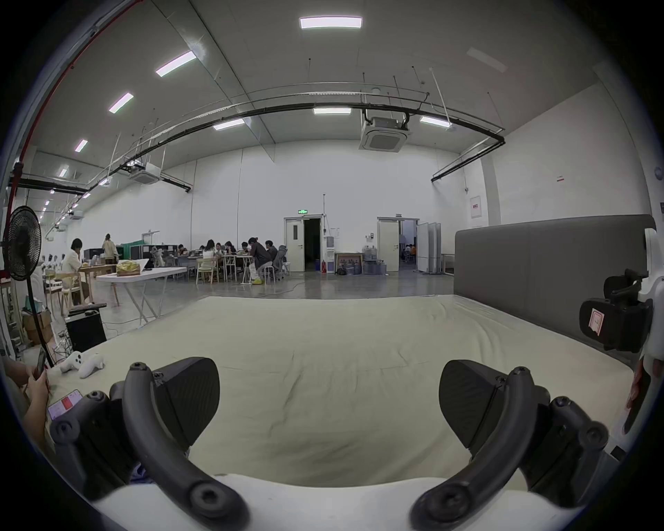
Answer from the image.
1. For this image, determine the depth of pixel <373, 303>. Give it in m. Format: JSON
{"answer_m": 1.264}
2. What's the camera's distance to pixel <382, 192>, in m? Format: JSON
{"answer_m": 7.247}
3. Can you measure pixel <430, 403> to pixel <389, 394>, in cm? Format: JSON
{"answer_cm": 10.4}
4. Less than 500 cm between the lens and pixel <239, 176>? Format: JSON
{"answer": false}
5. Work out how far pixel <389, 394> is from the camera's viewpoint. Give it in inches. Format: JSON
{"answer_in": 15.8}
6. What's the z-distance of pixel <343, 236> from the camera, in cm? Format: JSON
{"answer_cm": 737.2}
